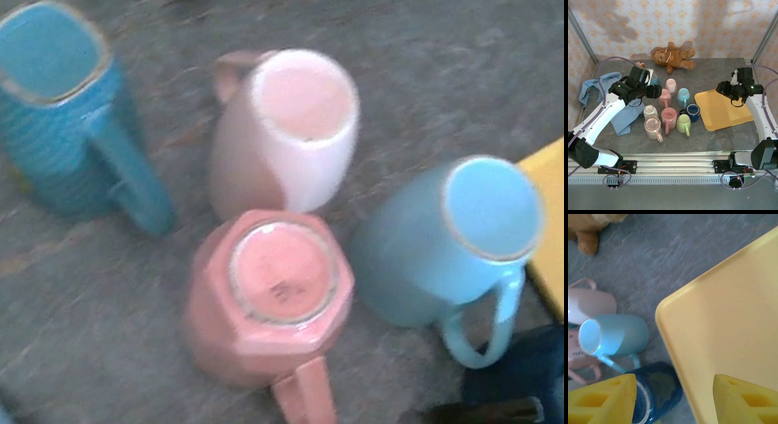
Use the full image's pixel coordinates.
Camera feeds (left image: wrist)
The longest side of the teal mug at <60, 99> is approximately 112 mm.
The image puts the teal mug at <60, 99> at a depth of 236 mm.
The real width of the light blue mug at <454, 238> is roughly 85 mm.
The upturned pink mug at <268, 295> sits 228 mm from the camera.
